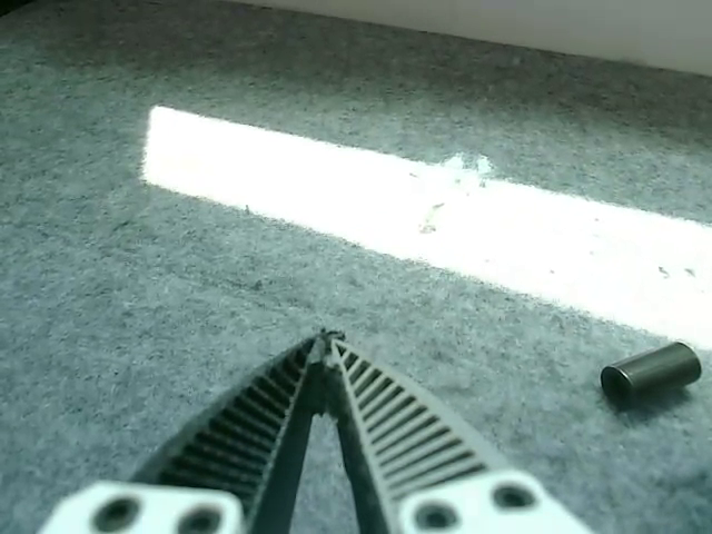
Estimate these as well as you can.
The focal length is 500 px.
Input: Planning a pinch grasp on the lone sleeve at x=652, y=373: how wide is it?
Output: ~16 millimetres
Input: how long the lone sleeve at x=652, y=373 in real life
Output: ~39 millimetres
